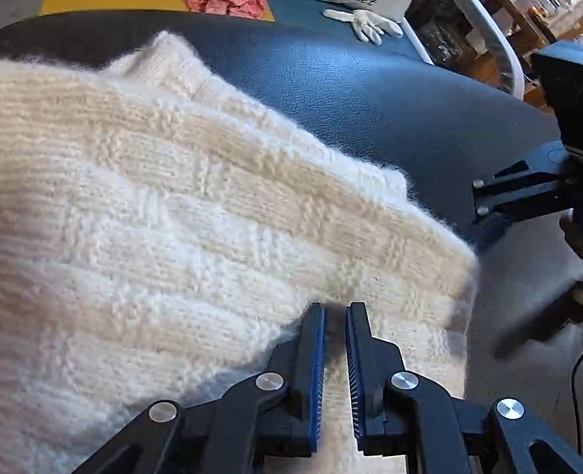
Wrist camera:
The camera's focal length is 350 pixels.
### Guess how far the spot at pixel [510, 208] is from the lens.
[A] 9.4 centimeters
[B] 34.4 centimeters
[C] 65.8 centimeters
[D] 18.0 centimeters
[D]

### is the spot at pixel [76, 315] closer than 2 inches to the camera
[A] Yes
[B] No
[B]

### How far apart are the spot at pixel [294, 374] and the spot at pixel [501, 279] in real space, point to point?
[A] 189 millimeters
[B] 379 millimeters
[A]

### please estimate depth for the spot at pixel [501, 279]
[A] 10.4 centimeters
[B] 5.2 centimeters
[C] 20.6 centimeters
[C]

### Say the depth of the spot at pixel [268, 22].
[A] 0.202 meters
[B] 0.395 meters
[A]

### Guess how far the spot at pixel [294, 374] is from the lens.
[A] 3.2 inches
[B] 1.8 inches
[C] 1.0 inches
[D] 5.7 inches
[A]

